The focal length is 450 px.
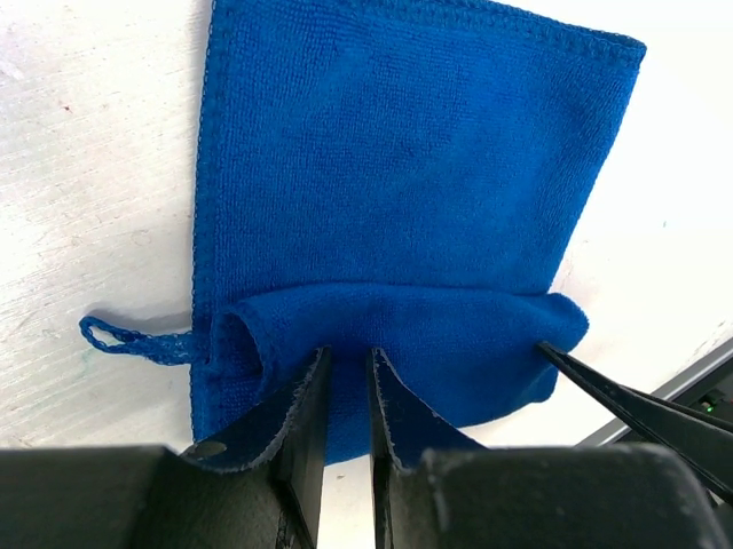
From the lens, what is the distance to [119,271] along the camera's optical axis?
0.12 m

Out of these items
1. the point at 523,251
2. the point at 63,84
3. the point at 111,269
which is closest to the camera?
the point at 63,84

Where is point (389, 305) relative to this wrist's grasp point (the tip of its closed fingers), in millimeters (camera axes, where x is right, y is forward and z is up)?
(14, 3, 15)

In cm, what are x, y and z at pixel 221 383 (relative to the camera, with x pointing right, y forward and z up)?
(-4.8, 14.0, -3.3)

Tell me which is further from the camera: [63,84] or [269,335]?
[269,335]

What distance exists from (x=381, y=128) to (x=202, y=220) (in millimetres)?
57

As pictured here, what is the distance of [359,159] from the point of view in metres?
0.13

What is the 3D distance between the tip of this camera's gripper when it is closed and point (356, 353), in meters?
0.003

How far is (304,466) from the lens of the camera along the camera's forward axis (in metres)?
0.08

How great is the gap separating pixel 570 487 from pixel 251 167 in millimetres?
109

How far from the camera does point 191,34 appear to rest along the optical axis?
103mm

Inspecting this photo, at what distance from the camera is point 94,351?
127 millimetres

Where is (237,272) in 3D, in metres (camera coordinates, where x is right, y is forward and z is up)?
(-0.040, 0.131, 0.002)

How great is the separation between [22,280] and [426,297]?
11.8cm

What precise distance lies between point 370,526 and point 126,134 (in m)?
0.23

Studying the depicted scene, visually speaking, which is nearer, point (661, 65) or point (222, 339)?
point (222, 339)

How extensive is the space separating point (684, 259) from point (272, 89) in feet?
0.87

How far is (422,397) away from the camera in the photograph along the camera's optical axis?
17.2 cm

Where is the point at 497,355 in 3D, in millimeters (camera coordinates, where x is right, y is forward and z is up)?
(49, 176, -30)

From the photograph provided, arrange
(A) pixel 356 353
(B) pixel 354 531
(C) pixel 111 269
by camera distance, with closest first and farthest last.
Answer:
(C) pixel 111 269 → (A) pixel 356 353 → (B) pixel 354 531

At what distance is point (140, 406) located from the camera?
0.14 m

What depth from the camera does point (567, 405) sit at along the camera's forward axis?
11.23 inches

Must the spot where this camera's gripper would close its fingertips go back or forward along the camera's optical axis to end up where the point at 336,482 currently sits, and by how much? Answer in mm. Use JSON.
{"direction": "forward", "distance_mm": 60}

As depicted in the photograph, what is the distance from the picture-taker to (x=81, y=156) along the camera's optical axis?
4.09 inches

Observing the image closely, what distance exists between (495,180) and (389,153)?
4.5 cm

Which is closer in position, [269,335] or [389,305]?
[269,335]

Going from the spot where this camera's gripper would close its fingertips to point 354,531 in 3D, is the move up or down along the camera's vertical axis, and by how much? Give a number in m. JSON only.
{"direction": "down", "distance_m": 0.111}
